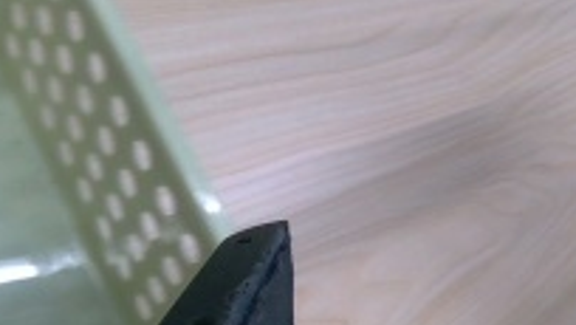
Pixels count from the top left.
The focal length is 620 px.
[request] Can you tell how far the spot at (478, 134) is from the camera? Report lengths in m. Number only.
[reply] 0.361
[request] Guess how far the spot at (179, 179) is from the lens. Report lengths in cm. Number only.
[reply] 17.0
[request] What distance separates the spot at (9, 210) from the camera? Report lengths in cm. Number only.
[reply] 23.0
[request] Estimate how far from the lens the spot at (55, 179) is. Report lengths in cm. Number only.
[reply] 23.9
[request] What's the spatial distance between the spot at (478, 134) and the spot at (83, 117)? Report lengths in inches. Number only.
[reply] 9.2
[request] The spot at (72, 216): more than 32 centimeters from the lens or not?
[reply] no
